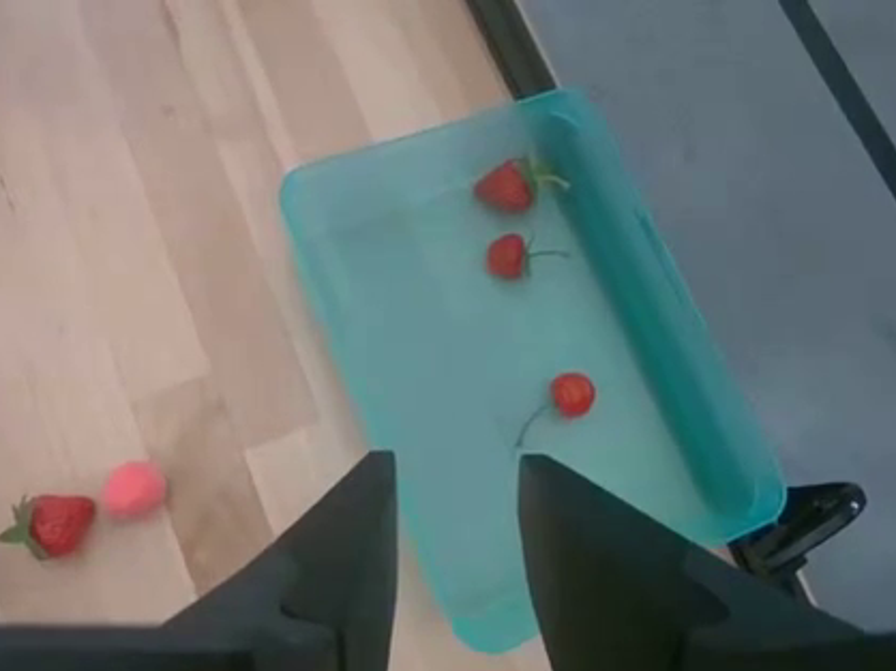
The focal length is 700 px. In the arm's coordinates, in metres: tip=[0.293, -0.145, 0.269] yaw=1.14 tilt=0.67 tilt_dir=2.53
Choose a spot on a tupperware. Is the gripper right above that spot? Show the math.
Tupperware: pixel (427, 322)
Spot straight below the gripper: (330, 566)
Offset right in the picture ~ 0.054 m
Offset up in the picture ~ 0.139 m
Picture right, in the arm's axes = (cos(yaw), sin(yaw)) = (cos(1.14), sin(1.14)) = (0.418, 0.909)
Picture up, in the arm's axes = (-sin(yaw), cos(yaw)) = (-0.909, 0.418)
Move = offset right * picture right + offset up * picture up = 0.054 * (0.418, 0.909) + 0.139 * (-0.909, 0.418) = (-0.104, 0.107) m
Goal = tip + move = (0.293, -0.145) + (-0.104, 0.107) = (0.189, -0.038) m
Length of the move = sqrt((-0.104)**2 + 0.107**2) = 0.149 m
Lined up (within 0.02 m)? 0.149 >= 0.02, so no
